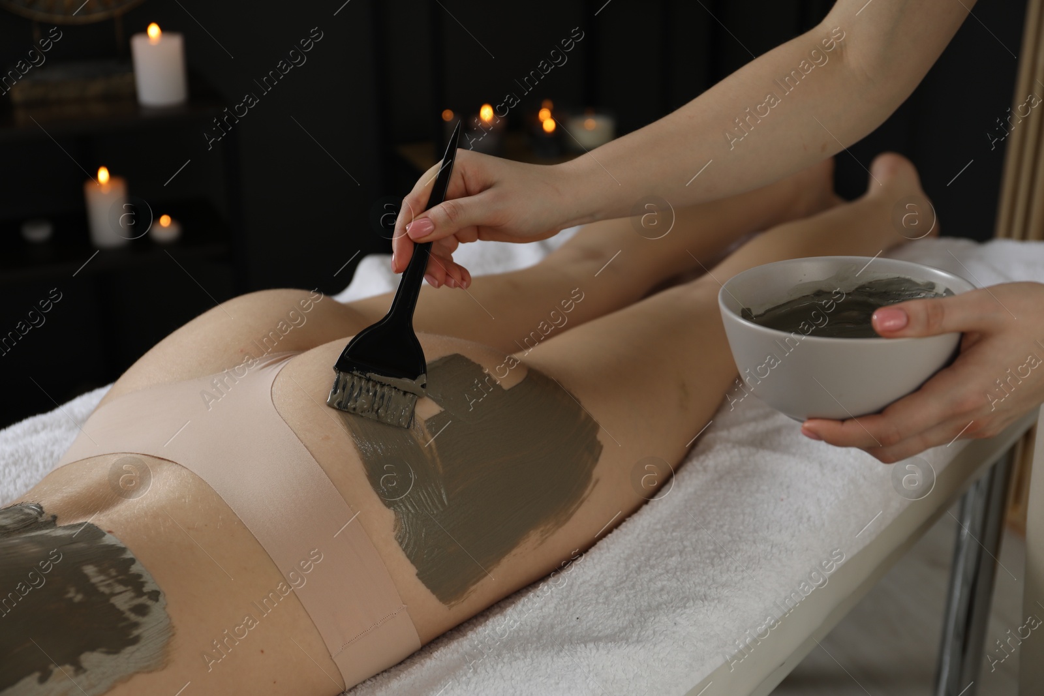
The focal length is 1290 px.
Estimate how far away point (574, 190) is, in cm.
97.7
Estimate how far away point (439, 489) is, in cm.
86.8
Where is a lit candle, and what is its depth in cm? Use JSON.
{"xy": [159, 67], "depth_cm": 174.6}
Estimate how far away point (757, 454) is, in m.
1.03
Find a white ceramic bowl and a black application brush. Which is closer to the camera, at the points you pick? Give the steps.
White ceramic bowl: pixel (823, 358), depth ≈ 80.3 cm
Black application brush: pixel (391, 339), depth ≈ 88.7 cm
Depths: 80.3 < 88.7
Closer: white ceramic bowl
